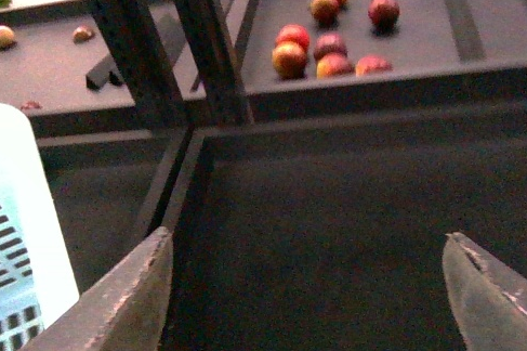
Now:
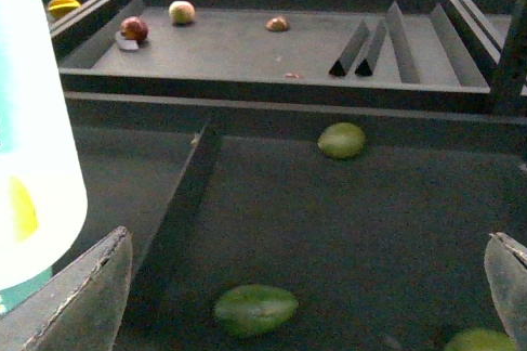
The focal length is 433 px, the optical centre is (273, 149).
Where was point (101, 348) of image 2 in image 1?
on the gripper
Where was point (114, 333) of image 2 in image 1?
on the gripper
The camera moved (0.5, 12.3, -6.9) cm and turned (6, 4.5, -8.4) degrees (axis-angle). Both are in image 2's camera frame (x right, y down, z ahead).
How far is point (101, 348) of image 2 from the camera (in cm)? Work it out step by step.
Match in image 1: it moves with the camera, so can't triangulate
Estimated depth ≈ 8.5 cm
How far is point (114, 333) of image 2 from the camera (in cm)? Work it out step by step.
Match in image 1: it moves with the camera, so can't triangulate
Estimated depth ≈ 9.0 cm
